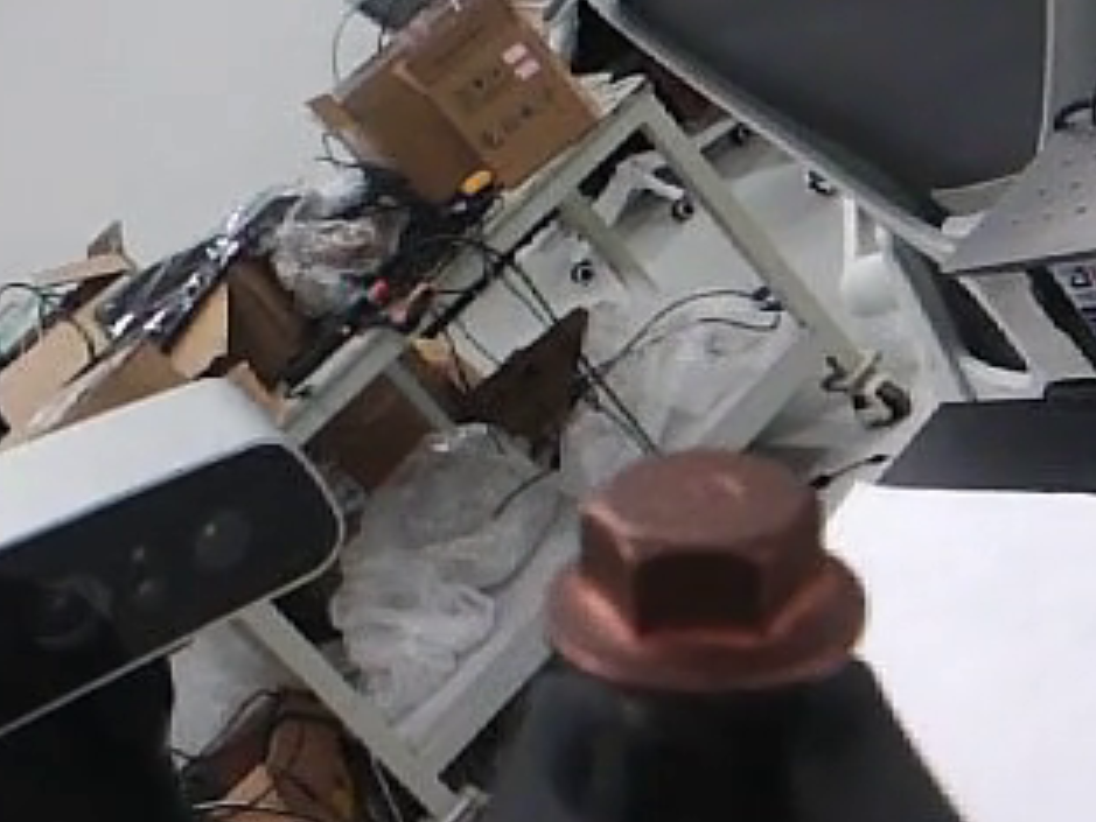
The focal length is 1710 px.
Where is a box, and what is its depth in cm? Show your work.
Location: (460, 96)
Edge pixels: (388, 167), (545, 44)
Apparent size = √((545 - 388)² + (167 - 44)²) = 199 px
Real size ≈ 28.9 cm
Depth = focal length · real size / apparent size = 1710 · 28.9 / 199 = 248.3 cm
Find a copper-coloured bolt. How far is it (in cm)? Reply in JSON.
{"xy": [702, 585], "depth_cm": 10.1}
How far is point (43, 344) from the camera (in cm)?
265.4
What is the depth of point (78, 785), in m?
0.249
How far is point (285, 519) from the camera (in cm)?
23.8
